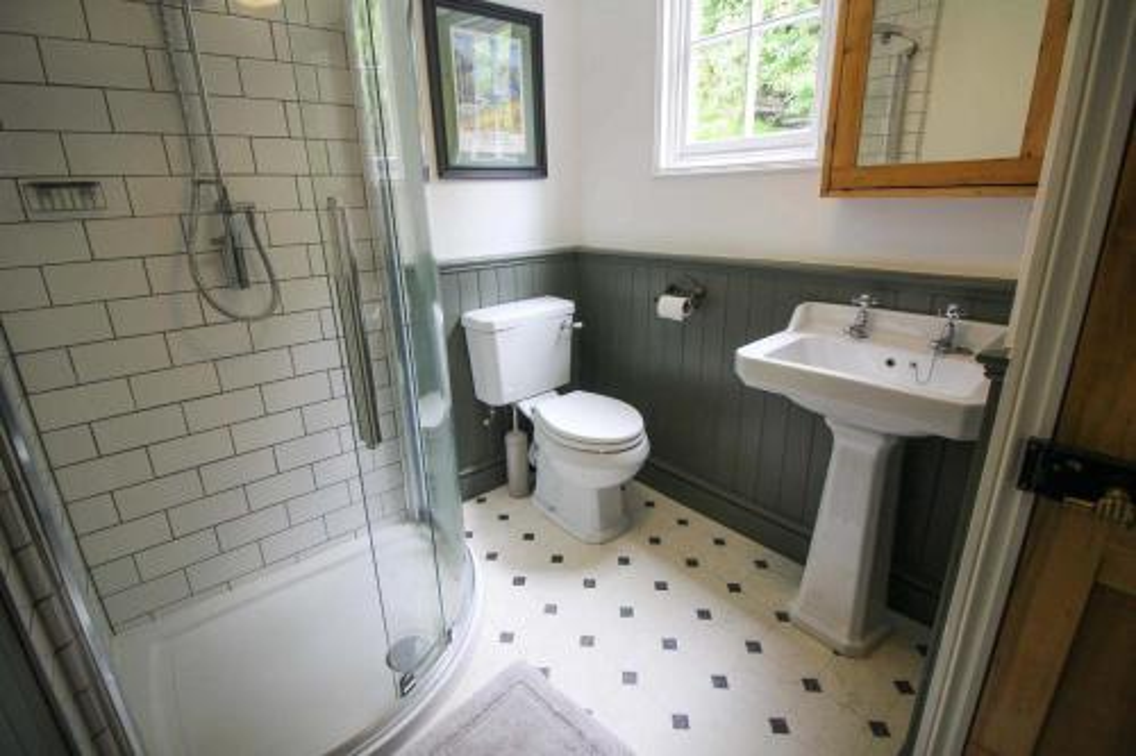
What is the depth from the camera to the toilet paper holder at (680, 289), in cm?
213.7
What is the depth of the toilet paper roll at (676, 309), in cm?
211.5
